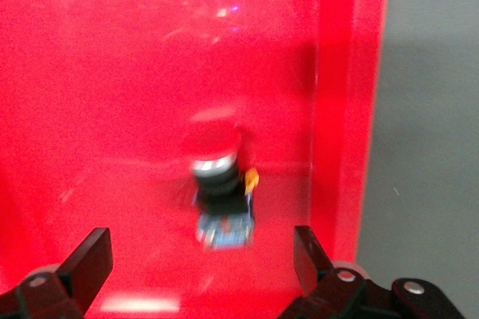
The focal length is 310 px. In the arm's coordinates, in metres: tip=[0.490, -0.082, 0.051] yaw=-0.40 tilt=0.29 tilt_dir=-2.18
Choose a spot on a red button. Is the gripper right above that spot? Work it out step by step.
Red button: at (217, 175)
Where the gripper would land: (209, 213)
Gap right in the picture ~ 0.005 m
Gap up in the picture ~ 0.026 m
Picture right, in the arm's axes = (cos(yaw), sin(yaw)) = (cos(-0.40), sin(-0.40)) = (0.921, -0.389)
Picture up, in the arm's axes = (-sin(yaw), cos(yaw)) = (0.389, 0.921)
Move = gap right * picture right + gap up * picture up = 0.005 * (0.921, -0.389) + 0.026 * (0.389, 0.921) = (0.015, 0.022) m
New position = tip + move = (0.490, -0.082) + (0.015, 0.022) = (0.505, -0.060) m
Length of the move = sqrt(0.015**2 + 0.022**2) = 0.027 m
Lined up (within 0.02 m)? 0.027 >= 0.02, so no
